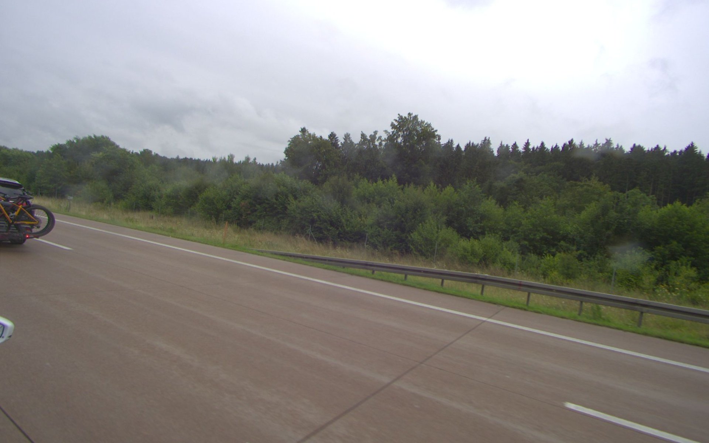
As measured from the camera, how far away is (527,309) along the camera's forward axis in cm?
1022

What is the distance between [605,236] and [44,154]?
86.5 m

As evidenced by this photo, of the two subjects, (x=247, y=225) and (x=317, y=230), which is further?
(x=247, y=225)

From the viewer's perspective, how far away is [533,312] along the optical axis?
33.0ft

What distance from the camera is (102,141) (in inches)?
2598

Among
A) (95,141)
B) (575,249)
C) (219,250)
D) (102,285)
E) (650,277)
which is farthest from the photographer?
(95,141)

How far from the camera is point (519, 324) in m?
7.91

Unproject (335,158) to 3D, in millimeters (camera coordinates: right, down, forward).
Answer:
(-4360, -14765, 76985)

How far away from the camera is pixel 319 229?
99.8 feet

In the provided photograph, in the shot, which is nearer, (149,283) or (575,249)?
(149,283)

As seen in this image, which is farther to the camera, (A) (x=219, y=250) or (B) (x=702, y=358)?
(A) (x=219, y=250)

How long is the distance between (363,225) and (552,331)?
24937 mm

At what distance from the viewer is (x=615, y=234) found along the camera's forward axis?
90.4ft

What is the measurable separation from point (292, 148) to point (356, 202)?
47.2 metres

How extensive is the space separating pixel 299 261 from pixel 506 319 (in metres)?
8.55

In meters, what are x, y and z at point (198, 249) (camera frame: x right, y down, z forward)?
(-6.34, 0.69, 14.63)

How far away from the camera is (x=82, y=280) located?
652 cm

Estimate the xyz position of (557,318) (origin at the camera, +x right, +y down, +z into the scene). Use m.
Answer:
(5.35, 2.23, 9.67)

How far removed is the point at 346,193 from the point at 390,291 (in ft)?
74.6

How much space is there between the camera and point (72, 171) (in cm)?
5933

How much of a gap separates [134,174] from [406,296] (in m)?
63.8

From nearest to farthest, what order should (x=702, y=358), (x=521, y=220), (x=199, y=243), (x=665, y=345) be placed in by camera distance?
(x=702, y=358), (x=665, y=345), (x=199, y=243), (x=521, y=220)

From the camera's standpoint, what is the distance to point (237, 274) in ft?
31.6
